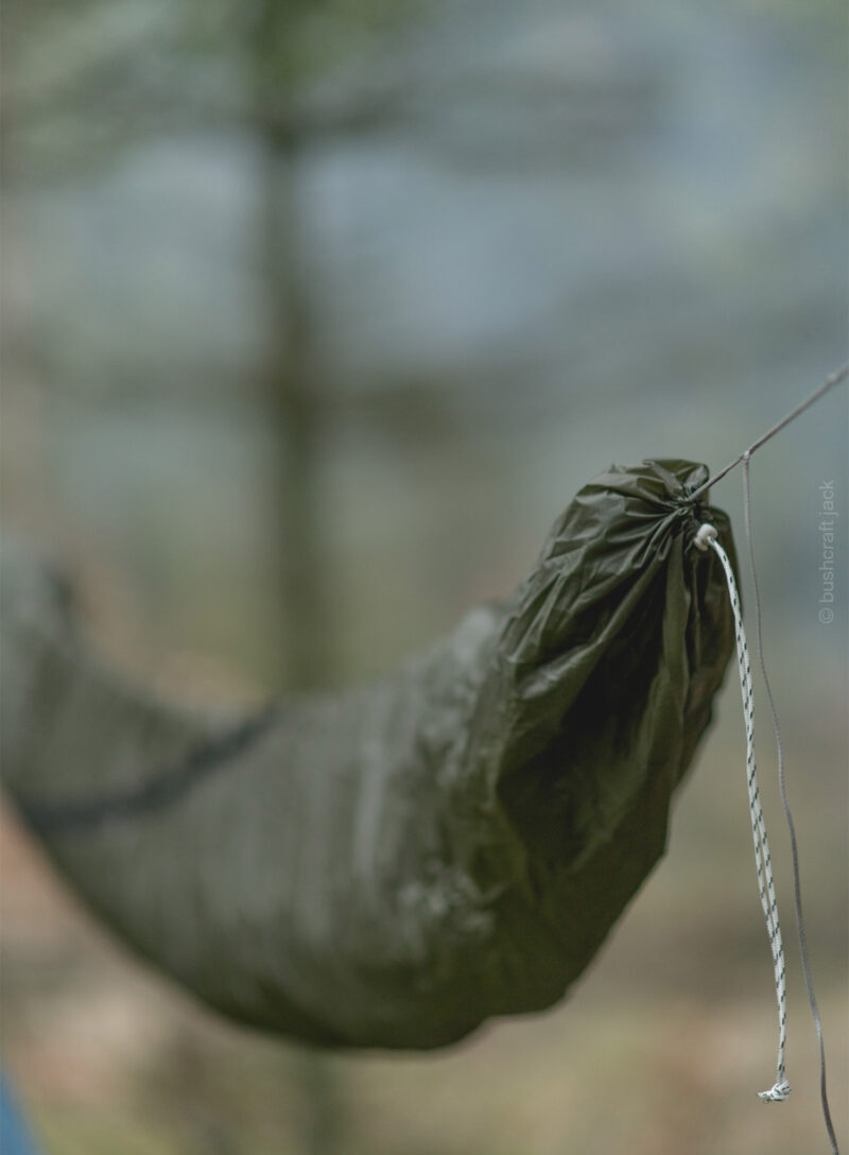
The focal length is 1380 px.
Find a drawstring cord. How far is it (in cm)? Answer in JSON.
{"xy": [755, 810], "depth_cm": 42.6}
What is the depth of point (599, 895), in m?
0.537
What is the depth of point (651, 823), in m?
0.511
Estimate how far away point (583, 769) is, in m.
0.513
